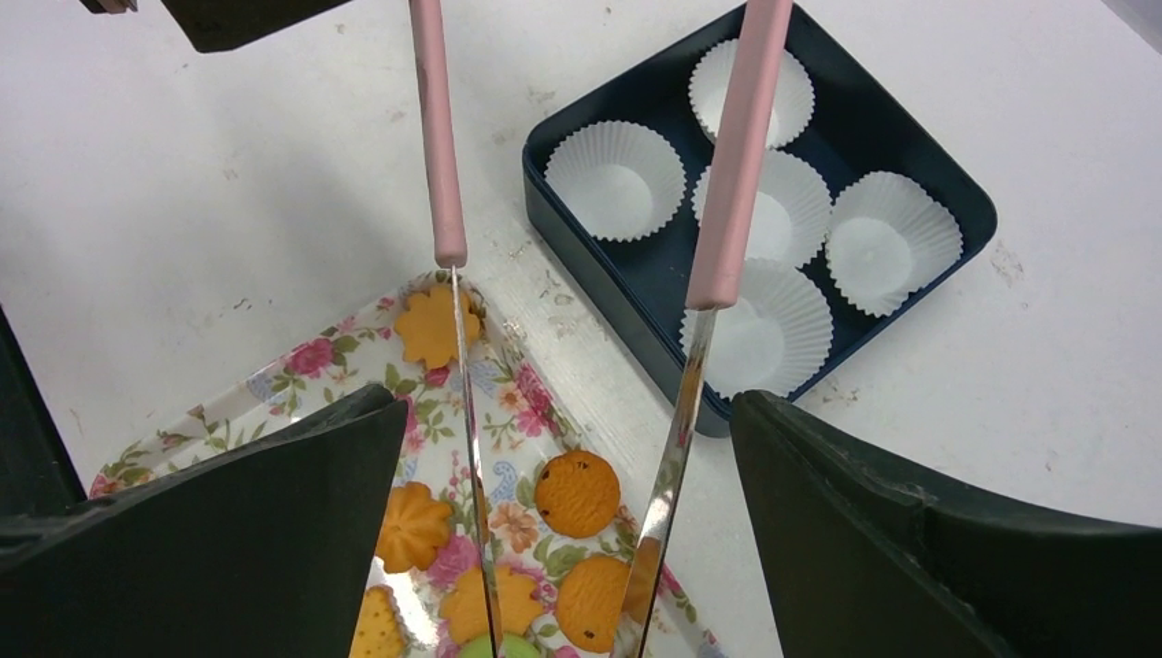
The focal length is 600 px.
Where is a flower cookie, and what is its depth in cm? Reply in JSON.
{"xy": [413, 531], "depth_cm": 28.3}
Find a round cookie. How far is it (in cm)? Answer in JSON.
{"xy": [578, 487], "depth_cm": 28.8}
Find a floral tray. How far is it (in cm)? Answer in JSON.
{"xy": [352, 355], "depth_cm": 32.0}
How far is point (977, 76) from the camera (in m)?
0.394
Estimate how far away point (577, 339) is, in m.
0.330
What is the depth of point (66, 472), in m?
0.300
